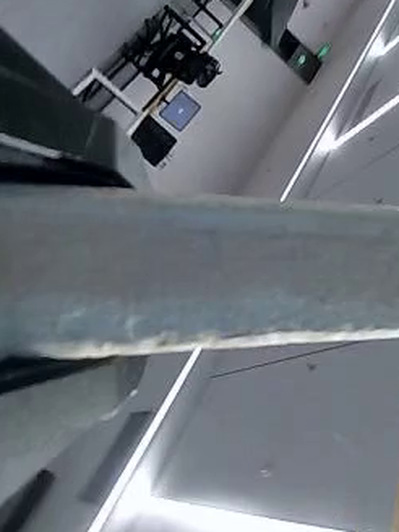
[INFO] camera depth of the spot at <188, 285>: 3 in
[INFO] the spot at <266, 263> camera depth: 3 in
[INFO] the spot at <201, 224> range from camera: 3 in
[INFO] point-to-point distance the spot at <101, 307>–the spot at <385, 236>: 2 in
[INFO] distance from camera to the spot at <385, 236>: 3 in
